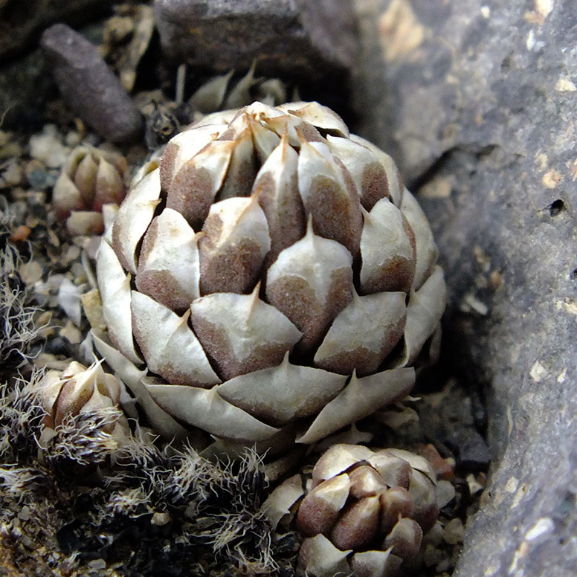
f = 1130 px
Which lies at the greater depth: the gray rock at <89, 85> or the pointed succulent leaf at <209, 412>? Tell me briefly.
The gray rock is the farther one.

I'd like the distance from the camera to the small succulent rosette at <268, 281>. A rough figure will do. Tell me briefly.
The depth is 10 centimeters.

I'd like the distance from the camera to the point at <125, 479>. A rough figure will do. Tell me briefly.
The depth is 10 centimeters.

How far back from the lens is the point at <461, 441>? A rough figure will do. Tell me briefly.
Around 11 centimeters.

